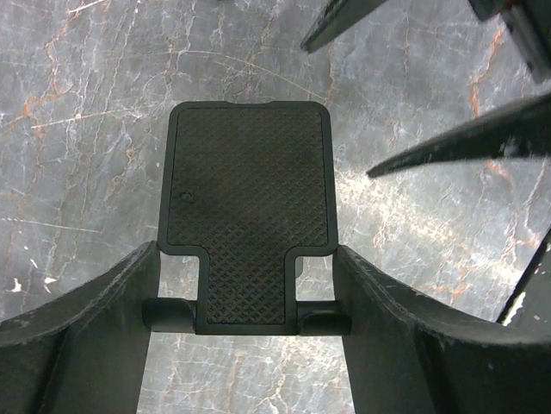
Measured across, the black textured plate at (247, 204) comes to 6.7 cm.
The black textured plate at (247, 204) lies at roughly 14.4 cm from the camera.
